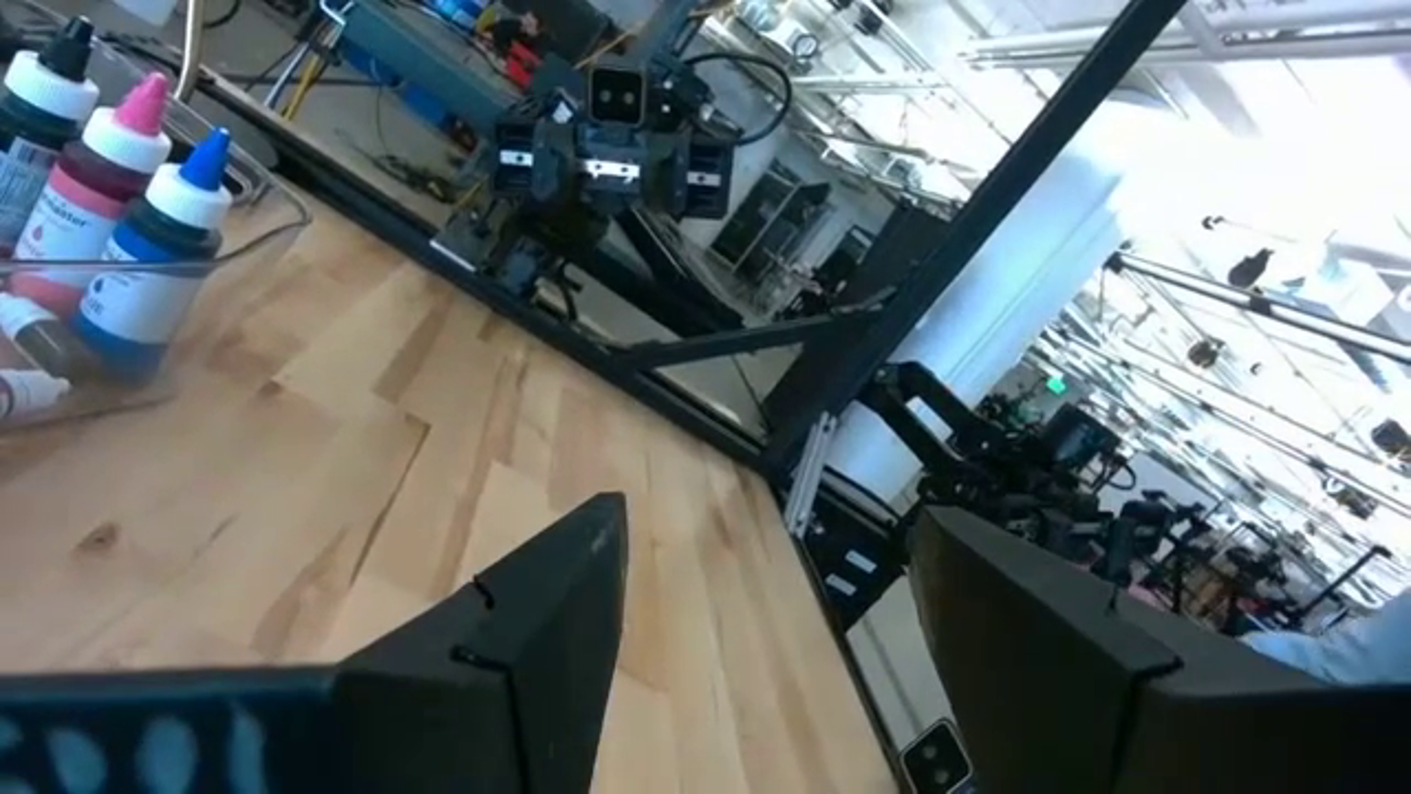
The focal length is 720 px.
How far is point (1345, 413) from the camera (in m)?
3.461
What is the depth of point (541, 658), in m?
0.064
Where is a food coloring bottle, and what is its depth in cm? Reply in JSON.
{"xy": [135, 305], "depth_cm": 31.0}
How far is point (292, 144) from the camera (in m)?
0.626
